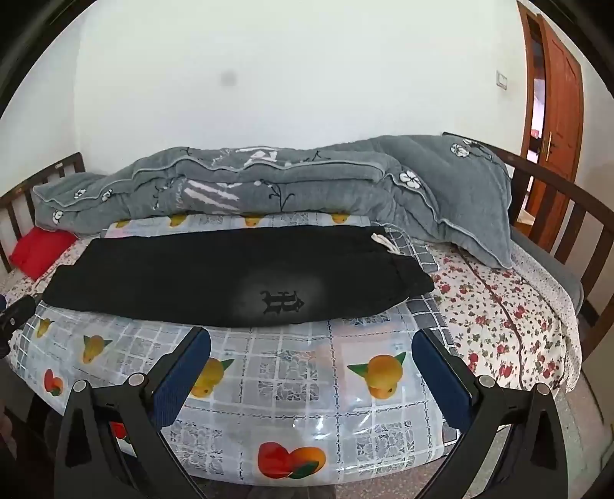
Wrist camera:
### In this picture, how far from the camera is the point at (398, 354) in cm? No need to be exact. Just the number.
31

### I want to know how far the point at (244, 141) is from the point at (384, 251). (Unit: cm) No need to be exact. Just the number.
66

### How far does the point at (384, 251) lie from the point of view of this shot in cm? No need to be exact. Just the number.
49

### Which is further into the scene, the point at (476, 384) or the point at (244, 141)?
point at (244, 141)

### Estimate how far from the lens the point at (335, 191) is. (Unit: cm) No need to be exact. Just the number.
60

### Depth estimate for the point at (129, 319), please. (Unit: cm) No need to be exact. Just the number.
34

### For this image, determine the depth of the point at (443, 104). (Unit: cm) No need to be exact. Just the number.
71

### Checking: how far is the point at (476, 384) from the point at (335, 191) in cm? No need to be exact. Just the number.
59

